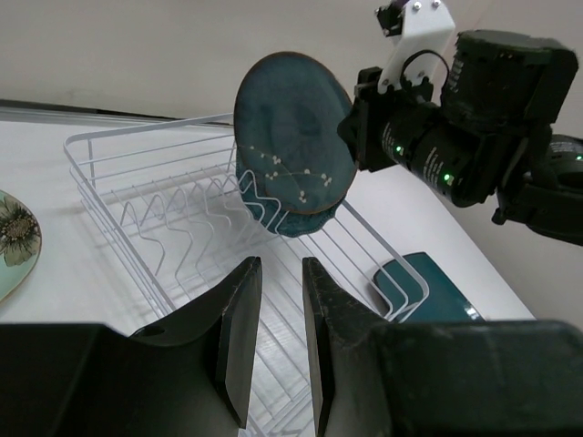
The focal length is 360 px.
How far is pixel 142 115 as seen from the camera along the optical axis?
66.1 centimetres

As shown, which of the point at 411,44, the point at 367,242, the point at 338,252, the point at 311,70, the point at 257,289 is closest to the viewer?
the point at 257,289

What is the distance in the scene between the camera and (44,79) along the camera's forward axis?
1.789 ft

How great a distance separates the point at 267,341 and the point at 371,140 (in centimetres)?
28.5

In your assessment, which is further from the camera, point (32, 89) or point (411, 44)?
point (32, 89)

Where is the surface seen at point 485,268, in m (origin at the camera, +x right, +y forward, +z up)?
(0.428, 0.790, -0.099)

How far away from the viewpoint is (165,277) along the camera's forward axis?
18.22 inches

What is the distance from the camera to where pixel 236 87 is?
0.705m

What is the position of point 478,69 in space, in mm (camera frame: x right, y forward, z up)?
(120, 230, 100)

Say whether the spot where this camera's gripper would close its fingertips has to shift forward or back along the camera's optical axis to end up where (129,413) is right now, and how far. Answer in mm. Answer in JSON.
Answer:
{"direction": "back", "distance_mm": 107}

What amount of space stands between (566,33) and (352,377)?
0.917m

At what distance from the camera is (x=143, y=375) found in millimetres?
45

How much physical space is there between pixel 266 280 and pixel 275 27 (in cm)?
45.5

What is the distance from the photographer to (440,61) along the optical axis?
31.3cm

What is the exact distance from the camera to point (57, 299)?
390 mm

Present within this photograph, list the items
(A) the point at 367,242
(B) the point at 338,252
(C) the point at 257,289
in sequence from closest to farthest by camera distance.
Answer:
(C) the point at 257,289 → (B) the point at 338,252 → (A) the point at 367,242

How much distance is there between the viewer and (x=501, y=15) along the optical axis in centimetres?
78.4

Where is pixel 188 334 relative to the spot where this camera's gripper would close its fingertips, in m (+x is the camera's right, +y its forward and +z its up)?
(-0.015, -0.080, -0.006)

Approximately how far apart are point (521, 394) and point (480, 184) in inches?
10.63

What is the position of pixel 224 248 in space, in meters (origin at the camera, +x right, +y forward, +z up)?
(-0.104, 0.533, -0.038)

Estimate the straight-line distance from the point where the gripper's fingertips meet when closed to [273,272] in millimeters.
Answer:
396

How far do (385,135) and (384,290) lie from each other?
335mm

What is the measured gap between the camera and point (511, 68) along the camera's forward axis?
220 mm

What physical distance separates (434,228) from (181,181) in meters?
0.557

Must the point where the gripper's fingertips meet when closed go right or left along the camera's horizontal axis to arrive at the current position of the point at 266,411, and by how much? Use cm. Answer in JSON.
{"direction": "left", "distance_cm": 2.6}

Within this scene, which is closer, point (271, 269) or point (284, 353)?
point (284, 353)

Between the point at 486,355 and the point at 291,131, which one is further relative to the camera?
the point at 291,131
